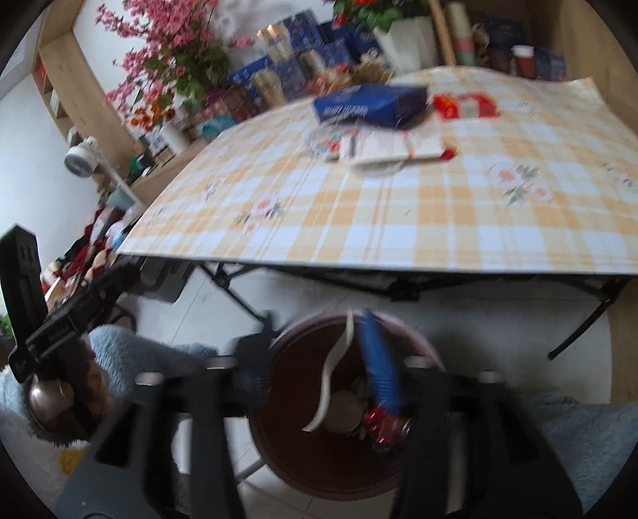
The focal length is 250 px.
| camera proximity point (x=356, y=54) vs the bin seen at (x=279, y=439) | bin seen at (x=279, y=439) |
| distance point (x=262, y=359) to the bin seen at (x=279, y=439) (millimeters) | 295 |
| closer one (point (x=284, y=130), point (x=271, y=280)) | point (x=284, y=130) |
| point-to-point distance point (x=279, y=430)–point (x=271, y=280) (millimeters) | 654 |
